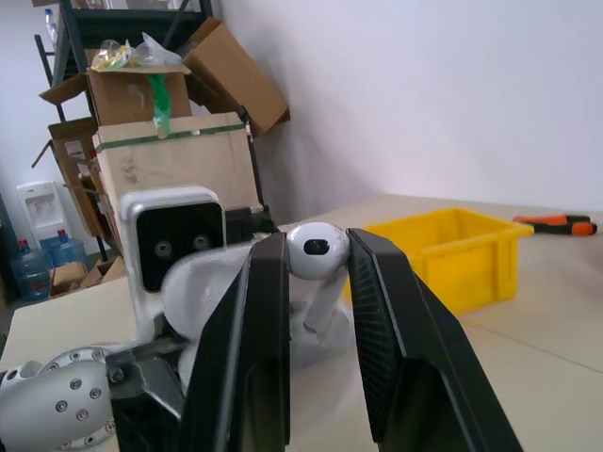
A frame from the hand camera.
In terms of distance to the camera, between the earbuds at pixel (314, 252) and the surface at (130, 169) the larger belongs to the surface at (130, 169).
The z-distance from the camera to the surface at (582, 222) is 55 cm.
When the surface at (470, 248) and the surface at (146, 200) are compared by distance to the camera, the closer is the surface at (146, 200).
By my estimate, the surface at (125, 113) is 88 cm from the camera.
